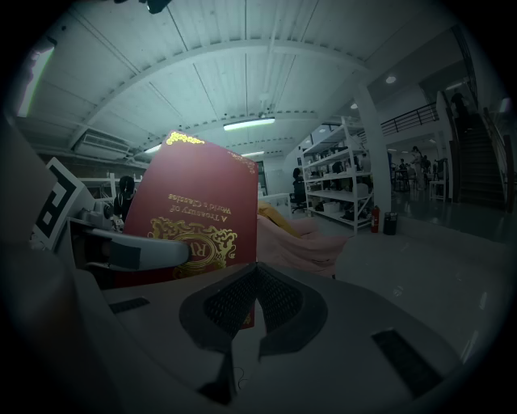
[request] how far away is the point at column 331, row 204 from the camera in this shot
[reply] 2.16m
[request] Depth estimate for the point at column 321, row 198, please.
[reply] 2.57m
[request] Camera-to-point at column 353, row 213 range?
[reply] 1.60m
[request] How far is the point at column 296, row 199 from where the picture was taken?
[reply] 3.39m
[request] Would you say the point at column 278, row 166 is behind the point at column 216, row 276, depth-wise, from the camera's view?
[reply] Yes
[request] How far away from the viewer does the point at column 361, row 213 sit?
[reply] 1.61m
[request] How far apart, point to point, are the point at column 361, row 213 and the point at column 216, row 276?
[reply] 2.29m
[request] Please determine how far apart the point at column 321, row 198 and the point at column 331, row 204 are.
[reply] 0.44m
